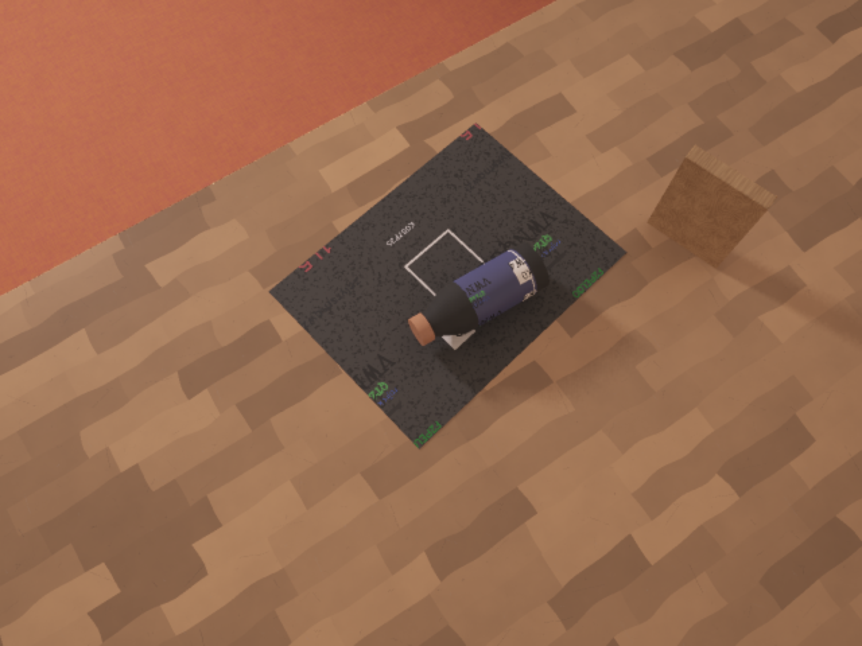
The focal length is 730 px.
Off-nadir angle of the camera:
21°
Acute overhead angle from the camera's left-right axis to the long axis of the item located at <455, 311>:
32°
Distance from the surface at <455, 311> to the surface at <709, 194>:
0.264 metres
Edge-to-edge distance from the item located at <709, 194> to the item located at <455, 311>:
0.143 metres
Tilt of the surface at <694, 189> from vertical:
0°
